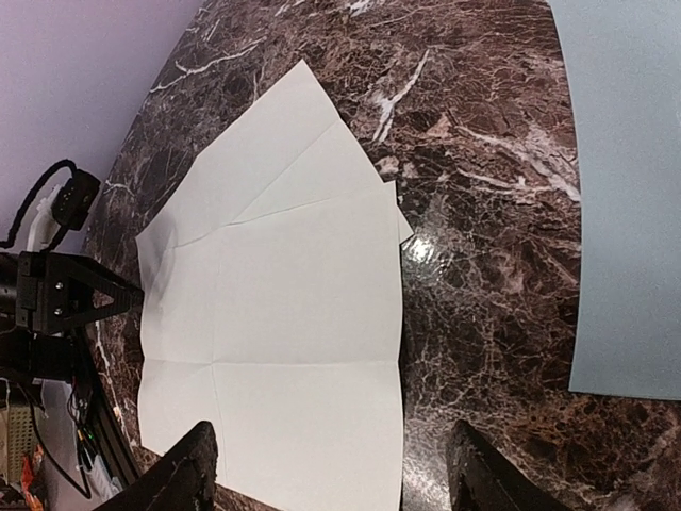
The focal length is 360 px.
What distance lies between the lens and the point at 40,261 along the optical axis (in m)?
0.240

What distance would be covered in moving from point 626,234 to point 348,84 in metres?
0.190

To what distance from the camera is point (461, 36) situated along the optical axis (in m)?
0.183

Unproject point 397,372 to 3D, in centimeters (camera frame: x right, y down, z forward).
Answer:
(3.1, 5.4, 16.3)

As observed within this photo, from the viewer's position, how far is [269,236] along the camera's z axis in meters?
0.235

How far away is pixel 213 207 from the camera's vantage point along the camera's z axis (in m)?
0.285

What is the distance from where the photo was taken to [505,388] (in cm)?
13.3

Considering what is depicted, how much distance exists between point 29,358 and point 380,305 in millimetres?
444

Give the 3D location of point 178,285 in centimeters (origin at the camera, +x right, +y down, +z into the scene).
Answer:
(-12.9, 2.5, 29.0)

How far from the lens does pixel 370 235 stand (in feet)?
0.626

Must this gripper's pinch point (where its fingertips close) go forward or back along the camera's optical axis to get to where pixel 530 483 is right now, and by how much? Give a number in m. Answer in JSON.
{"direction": "back", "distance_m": 0.036}

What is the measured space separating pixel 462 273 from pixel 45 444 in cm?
81.4

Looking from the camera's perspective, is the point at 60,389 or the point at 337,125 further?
the point at 60,389

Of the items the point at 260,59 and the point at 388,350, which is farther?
the point at 260,59

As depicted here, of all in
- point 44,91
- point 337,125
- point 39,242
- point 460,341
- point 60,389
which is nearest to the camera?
point 460,341

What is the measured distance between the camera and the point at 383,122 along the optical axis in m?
0.203

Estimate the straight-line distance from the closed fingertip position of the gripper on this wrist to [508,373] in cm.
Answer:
8.4

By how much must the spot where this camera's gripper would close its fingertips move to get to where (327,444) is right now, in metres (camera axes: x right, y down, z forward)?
(-0.002, 0.047, 0.081)

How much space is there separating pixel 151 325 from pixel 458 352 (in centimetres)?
27.2

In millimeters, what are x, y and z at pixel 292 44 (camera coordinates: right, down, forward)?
(-34, -186, 283)

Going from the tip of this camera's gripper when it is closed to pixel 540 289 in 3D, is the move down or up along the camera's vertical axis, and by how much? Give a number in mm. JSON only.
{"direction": "up", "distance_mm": 38}

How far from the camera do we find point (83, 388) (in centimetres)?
37.2

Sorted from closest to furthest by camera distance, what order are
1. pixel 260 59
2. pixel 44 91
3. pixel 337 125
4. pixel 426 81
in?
1. pixel 426 81
2. pixel 337 125
3. pixel 260 59
4. pixel 44 91

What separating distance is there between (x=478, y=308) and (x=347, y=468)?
0.339 feet

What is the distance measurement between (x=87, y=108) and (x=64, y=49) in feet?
0.358

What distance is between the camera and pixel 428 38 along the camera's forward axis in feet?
0.648

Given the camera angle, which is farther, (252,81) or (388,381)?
(252,81)
